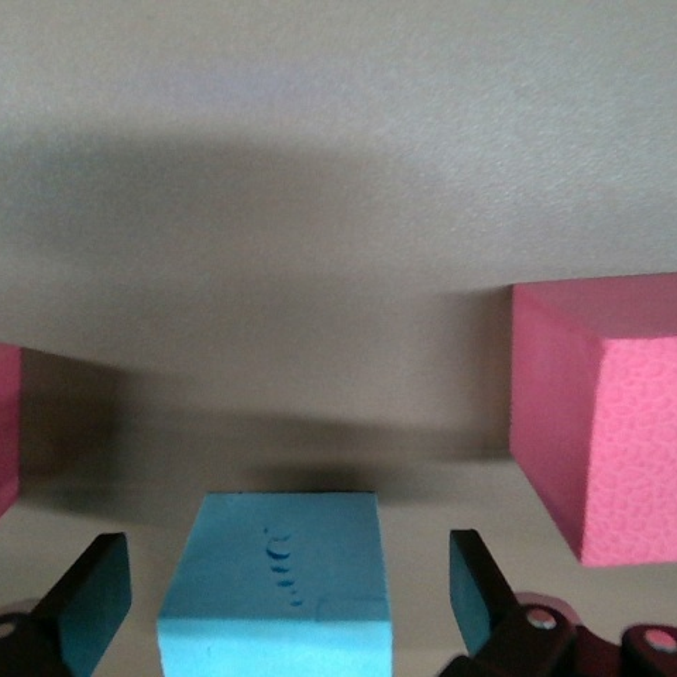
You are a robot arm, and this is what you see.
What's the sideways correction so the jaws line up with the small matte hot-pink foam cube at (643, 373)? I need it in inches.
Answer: My estimate is 3.1 in right.
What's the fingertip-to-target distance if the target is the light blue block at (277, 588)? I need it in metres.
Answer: 0.016 m from the fingertips.
